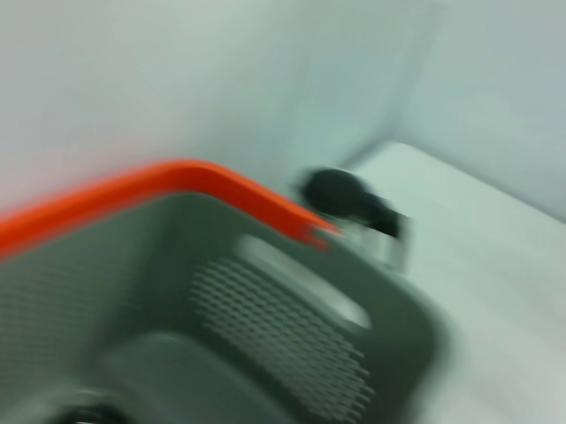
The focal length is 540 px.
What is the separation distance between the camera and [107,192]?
37.0 cm

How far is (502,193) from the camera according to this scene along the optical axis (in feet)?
2.580

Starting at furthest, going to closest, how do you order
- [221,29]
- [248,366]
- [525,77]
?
[525,77] > [248,366] > [221,29]

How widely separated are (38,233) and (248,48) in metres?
0.222

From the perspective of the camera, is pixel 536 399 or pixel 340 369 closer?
pixel 340 369

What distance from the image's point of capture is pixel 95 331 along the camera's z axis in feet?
1.467

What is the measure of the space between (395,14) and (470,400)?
1.450 ft

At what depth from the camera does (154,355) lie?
476mm

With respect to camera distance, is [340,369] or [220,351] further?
[220,351]

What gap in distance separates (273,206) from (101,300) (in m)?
0.165

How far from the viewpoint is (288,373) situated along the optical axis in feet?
1.460

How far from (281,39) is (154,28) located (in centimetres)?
15.8

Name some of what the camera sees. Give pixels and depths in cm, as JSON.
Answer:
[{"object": "storage bin", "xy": [293, 344], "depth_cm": 42.8}]

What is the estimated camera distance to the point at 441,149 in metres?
0.822

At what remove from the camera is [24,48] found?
0.285m

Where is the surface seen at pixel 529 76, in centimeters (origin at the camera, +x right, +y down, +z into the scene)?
(32.7, -18.1, 70.7)

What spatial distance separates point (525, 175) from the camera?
765 mm

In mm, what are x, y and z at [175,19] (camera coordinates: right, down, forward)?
(-67, -130, 359)
